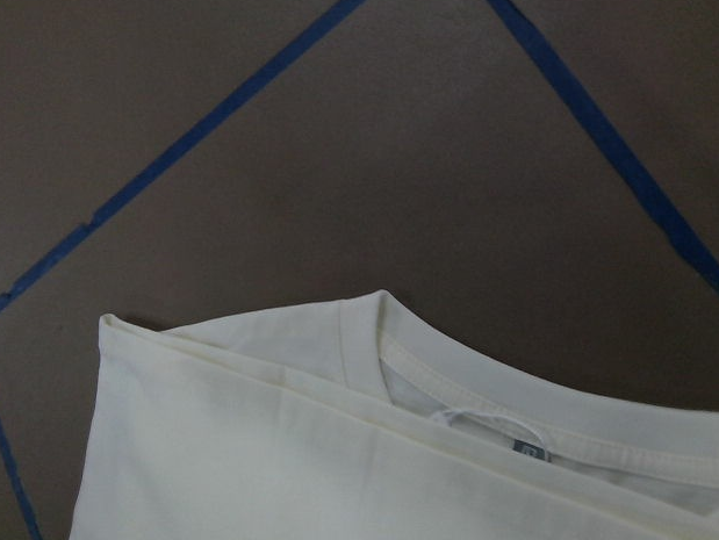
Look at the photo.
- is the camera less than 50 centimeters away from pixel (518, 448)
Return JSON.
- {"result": true}
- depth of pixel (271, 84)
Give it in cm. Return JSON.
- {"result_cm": 29.1}
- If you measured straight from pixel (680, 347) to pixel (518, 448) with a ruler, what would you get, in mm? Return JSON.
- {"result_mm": 79}
